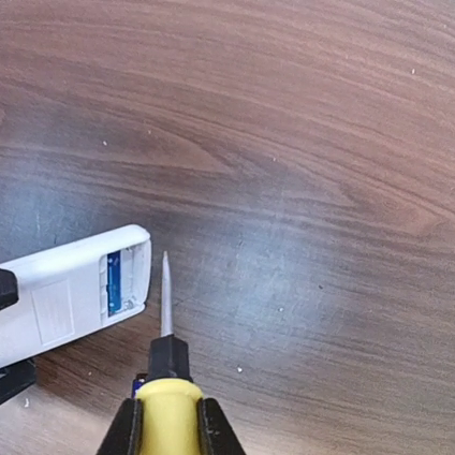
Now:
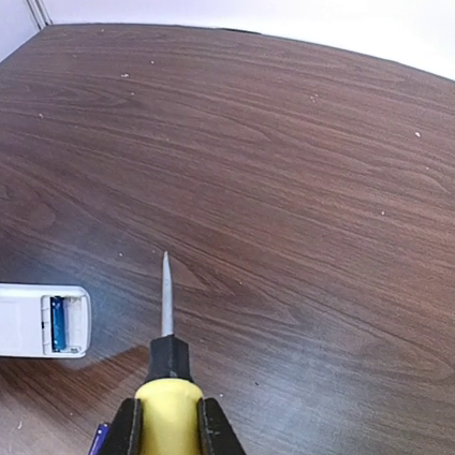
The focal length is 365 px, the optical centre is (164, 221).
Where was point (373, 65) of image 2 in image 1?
out of view
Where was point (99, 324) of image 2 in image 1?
hidden
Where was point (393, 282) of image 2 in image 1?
[440, 151]
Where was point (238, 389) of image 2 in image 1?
[300, 297]
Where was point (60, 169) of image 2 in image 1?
out of view
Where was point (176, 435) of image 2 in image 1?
on the gripper
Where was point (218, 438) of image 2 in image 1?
on the gripper
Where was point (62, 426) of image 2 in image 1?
[83, 392]
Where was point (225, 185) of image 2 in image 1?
[224, 39]
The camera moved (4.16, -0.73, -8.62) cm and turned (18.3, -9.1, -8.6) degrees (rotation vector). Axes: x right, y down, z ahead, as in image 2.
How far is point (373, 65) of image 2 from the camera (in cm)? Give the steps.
Same point in image 1: out of view, so can't triangulate
Depth by eye ≈ 43.4 cm
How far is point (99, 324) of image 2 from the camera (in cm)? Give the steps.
Same point in image 1: hidden, so can't triangulate
Depth by eye ≈ 30.0 cm
